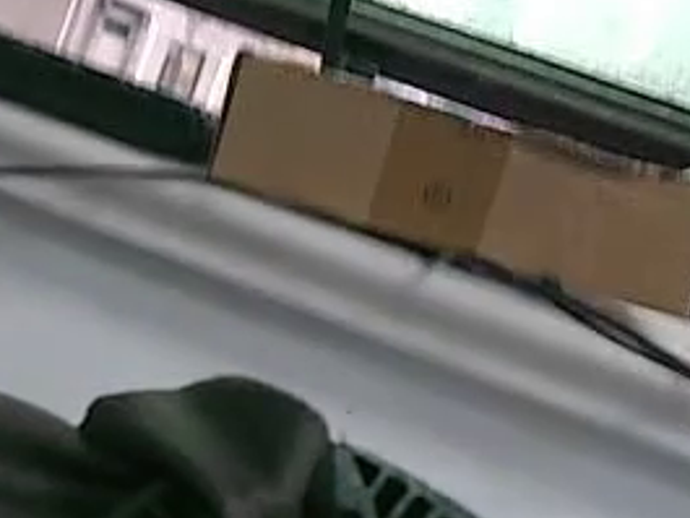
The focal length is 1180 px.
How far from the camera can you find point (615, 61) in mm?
747

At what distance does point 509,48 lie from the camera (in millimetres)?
756

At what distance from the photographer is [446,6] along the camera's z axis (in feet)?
2.604

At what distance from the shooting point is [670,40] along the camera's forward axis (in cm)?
72.6

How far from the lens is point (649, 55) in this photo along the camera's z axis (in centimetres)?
73.5
